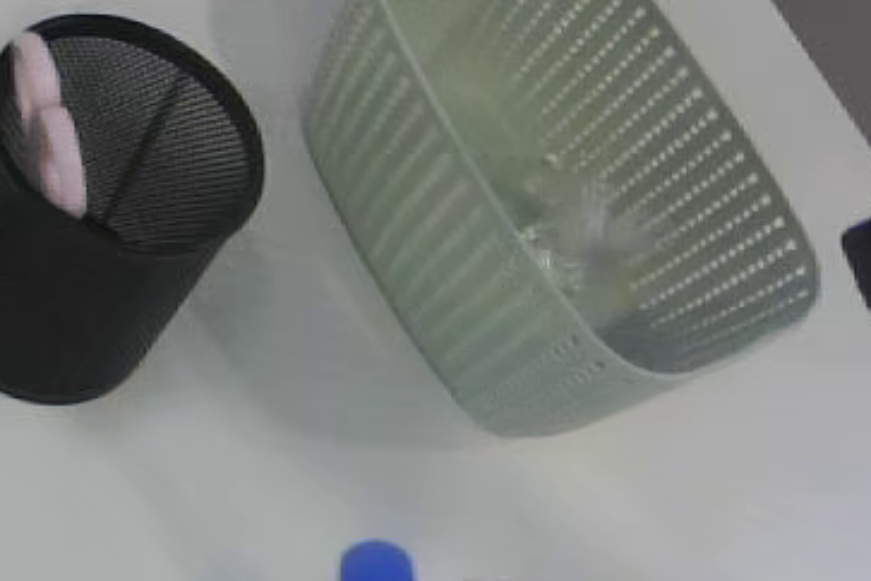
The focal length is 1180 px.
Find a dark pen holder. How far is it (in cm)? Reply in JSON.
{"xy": [51, 301], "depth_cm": 34.7}
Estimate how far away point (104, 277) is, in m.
0.33
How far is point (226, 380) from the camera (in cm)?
44.1
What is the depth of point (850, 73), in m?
1.26
